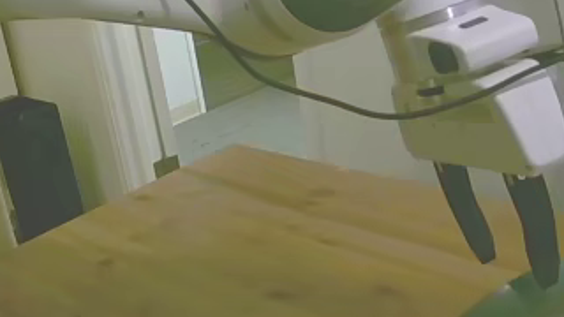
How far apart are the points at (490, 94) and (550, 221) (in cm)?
12.1
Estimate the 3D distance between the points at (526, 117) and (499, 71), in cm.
3.5
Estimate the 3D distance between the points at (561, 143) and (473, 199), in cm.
15.2
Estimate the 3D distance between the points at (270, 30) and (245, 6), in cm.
2.8
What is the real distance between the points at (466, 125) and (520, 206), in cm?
7.0
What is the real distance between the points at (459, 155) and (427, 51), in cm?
10.0
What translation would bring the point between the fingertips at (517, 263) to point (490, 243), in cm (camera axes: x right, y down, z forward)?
-1.3, -0.6, 3.8
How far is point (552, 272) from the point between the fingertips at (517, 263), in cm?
4.8
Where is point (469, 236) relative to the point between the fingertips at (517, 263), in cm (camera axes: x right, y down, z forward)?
-3.1, -1.2, 3.8
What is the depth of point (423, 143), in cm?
60.2
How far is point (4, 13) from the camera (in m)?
0.40
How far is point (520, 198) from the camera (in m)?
0.50
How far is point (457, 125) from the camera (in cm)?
53.3
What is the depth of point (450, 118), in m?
0.54
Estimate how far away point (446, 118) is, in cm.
54.6
